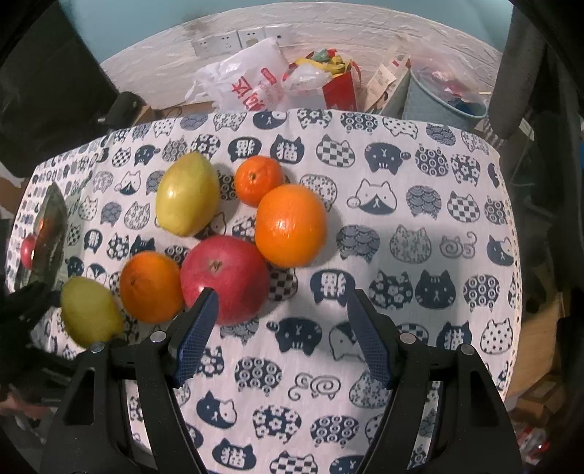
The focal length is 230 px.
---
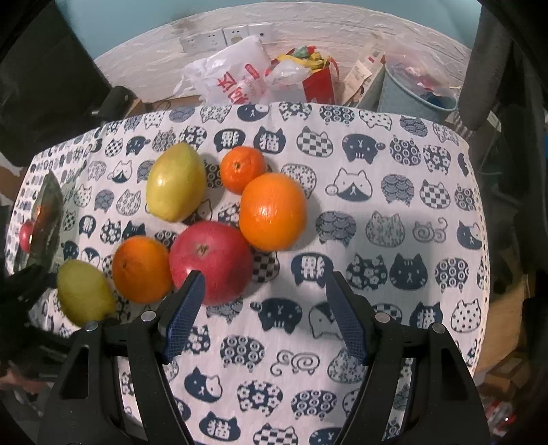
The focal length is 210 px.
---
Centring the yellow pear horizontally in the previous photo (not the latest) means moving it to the right.
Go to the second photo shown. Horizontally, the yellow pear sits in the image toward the left.
